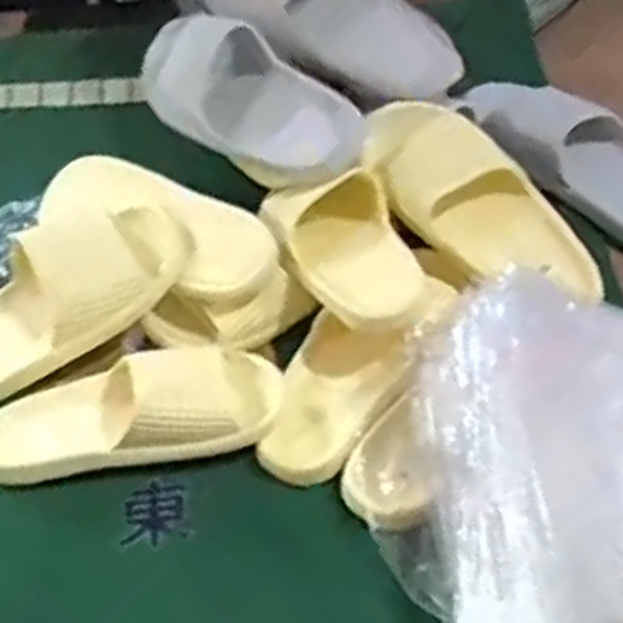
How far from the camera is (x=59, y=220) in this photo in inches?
33.05

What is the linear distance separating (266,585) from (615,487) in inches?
10.49

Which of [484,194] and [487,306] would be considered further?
[484,194]

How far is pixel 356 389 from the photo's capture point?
2.585 ft

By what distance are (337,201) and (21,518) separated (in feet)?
1.169

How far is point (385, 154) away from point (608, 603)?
1.326 ft

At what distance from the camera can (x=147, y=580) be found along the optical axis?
2.452ft

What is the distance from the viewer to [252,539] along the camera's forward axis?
0.759m

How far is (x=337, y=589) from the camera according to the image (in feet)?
2.412

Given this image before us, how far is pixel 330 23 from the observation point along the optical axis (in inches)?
35.60

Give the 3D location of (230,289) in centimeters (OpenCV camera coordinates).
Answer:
(-6.2, -1.7, 78.8)

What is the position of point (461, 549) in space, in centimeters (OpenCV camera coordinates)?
(10.2, 16.3, 67.3)

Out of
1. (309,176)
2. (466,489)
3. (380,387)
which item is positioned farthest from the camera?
(309,176)

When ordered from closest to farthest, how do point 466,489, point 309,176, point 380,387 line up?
point 466,489 → point 380,387 → point 309,176

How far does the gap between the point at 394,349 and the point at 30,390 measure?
0.291 m

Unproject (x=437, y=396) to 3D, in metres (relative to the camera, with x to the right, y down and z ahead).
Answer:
(0.089, 0.060, 0.699)

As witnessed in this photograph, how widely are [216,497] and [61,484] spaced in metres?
0.117

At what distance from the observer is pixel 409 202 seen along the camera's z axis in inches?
33.29

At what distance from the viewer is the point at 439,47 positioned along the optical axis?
90.8 cm

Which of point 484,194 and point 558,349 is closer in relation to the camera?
point 558,349

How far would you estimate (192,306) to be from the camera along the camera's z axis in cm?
81.1

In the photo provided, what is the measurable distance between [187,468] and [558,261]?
343mm
